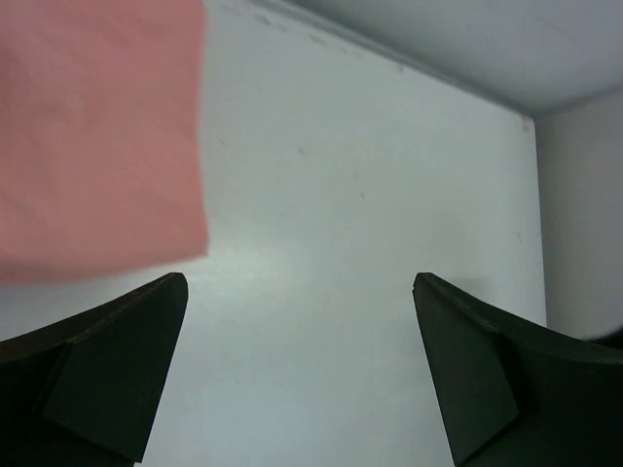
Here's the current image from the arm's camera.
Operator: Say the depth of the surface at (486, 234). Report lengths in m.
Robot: ~0.684 meters
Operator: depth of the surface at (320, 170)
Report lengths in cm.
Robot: ~46.2 centimeters
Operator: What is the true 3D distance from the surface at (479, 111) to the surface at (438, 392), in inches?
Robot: ~27.3 inches
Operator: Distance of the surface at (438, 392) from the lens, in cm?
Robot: ~12.3 centimeters
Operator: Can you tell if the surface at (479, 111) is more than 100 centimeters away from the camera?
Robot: no
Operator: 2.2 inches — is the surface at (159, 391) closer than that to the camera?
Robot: no
